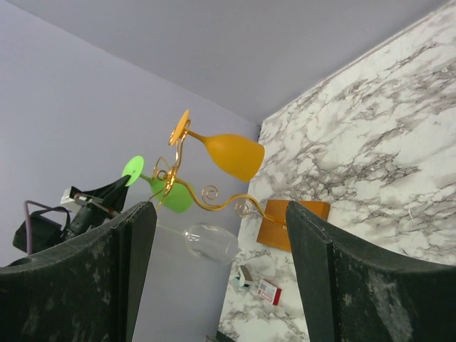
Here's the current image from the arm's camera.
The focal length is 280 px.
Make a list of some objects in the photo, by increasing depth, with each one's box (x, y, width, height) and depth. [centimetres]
- clear wine glass: [157, 222, 81, 42]; 51.7 cm
- red and white box: [257, 279, 25, 27]; 63.1 cm
- brown wooden board: [256, 200, 74, 52]; 70.6 cm

